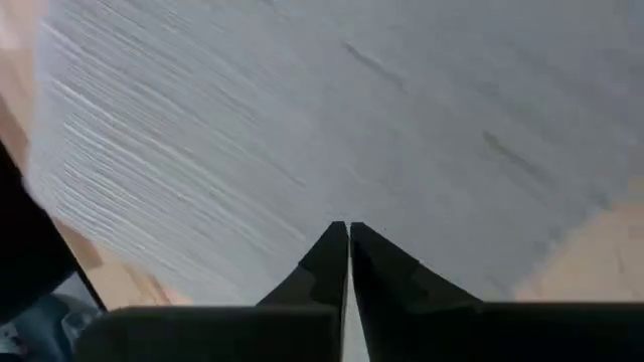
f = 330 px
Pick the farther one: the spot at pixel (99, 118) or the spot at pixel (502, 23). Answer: The spot at pixel (99, 118)
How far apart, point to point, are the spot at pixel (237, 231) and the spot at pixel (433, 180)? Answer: 10.0 centimetres
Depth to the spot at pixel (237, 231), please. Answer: 16.5 centimetres
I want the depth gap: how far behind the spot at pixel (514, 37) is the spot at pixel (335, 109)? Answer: 3.1 centimetres
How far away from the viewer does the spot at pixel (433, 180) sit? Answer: 11.0 centimetres
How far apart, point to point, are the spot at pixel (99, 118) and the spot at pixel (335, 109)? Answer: 15.4 centimetres
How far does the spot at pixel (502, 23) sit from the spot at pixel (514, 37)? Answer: 0.5 centimetres
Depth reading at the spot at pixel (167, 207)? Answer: 18.6 centimetres
